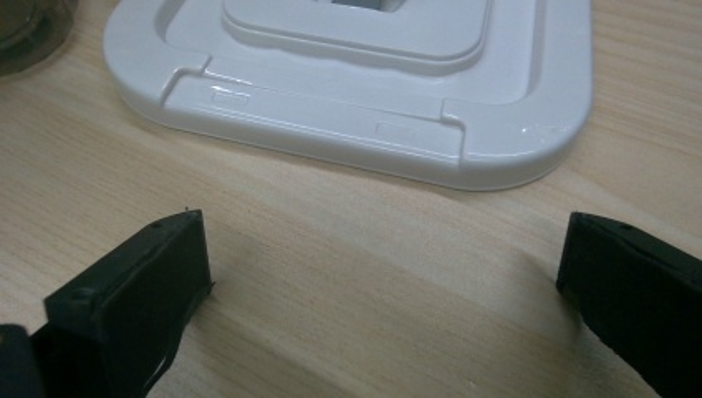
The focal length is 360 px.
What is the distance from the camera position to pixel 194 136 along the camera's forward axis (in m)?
0.120

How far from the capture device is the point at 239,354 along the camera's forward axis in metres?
0.090

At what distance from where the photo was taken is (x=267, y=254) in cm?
10.1

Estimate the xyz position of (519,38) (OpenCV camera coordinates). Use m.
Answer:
(0.062, -0.059, 0.132)

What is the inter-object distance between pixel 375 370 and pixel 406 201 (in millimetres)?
47

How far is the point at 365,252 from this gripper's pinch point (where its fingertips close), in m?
0.015

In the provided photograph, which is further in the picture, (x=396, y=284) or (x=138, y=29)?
(x=138, y=29)

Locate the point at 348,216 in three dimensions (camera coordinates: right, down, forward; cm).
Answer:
(-0.1, 0.5, 10.6)

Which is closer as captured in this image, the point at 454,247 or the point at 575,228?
the point at 575,228

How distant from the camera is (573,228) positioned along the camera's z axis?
0.253ft

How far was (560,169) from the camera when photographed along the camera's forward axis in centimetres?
11.3

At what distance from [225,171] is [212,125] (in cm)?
1.5

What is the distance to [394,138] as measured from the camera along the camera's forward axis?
106 millimetres

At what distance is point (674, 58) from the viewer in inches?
5.33

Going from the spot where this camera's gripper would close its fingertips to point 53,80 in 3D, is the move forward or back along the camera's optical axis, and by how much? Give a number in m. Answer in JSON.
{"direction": "forward", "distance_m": 0.020}

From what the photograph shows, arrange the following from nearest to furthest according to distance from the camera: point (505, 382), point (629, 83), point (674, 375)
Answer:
point (674, 375), point (505, 382), point (629, 83)

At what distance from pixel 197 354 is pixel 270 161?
5.8cm

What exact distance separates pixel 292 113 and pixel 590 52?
10.3 centimetres

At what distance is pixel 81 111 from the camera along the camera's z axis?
4.94 inches

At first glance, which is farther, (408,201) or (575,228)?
(408,201)

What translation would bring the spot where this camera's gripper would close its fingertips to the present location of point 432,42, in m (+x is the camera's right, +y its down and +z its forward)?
(0.020, -0.060, 0.011)

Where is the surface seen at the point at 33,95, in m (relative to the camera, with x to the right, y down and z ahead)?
(-0.114, -0.037, 0.129)

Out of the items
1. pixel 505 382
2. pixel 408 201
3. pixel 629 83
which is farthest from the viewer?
pixel 629 83

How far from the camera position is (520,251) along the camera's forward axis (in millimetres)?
101

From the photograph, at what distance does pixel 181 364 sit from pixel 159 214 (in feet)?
0.143

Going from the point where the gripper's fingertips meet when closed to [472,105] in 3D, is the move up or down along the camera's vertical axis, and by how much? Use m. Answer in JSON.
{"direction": "up", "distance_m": 0.035}
